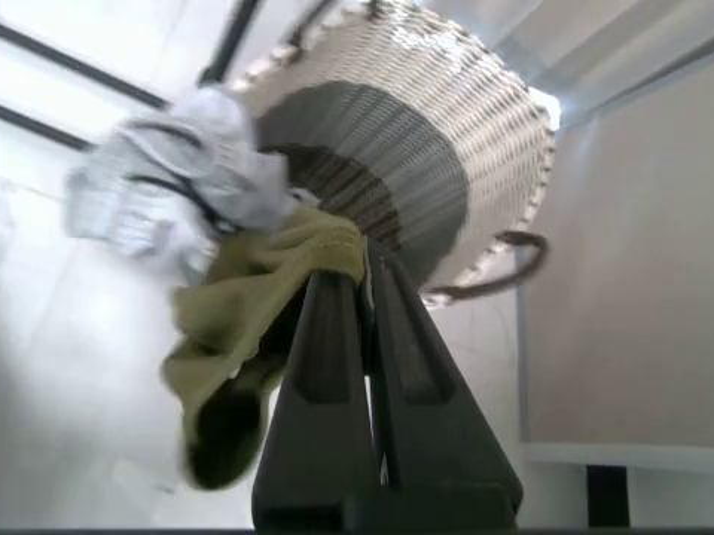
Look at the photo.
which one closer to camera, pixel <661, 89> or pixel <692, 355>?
Of pixel <692, 355> and pixel <661, 89>, the one nearer the lens is pixel <692, 355>.
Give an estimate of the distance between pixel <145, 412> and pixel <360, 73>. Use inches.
The distance from pixel <145, 412> to pixel <360, 73> is 23.3 inches.
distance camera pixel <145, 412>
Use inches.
The camera sees pixel <145, 412> at a depth of 27.7 inches.
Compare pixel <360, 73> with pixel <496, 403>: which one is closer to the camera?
In the depth comparison of pixel <360, 73> and pixel <496, 403>, the closer one is pixel <360, 73>.
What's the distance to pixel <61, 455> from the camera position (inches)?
From the look of it, pixel <61, 455> is 24.9 inches from the camera.
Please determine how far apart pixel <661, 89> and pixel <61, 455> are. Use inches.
The Euclidean distance from pixel <661, 89> to pixel <61, 455> measures 52.9 inches.
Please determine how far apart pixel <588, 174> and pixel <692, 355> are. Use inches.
Taking depth into account, pixel <588, 174> and pixel <692, 355> are 18.2 inches apart.
